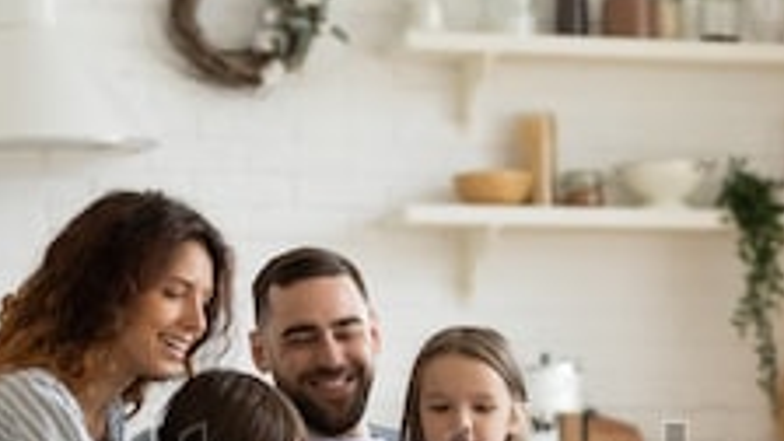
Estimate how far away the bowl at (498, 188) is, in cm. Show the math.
Endpoints: (452, 186), (533, 186)
Actual size ≈ 19.1 cm
Size in pixels = 533 − 452 = 81 px
Focal length ≈ 2530 px
Depth = focal length × actual size ÷ size in pixels = 2530 × 19.1 ÷ 81 = 596.6 cm
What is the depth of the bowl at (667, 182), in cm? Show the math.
Endpoints: (620, 180), (706, 173)
Actual size ≈ 20.8 cm
Size in pixels = √((706 − 620)² + (180 − 173)²) = 86 px
Depth = focal length × actual size ÷ size in pixels = 2530 × 20.8 ÷ 86 = 611.9 cm
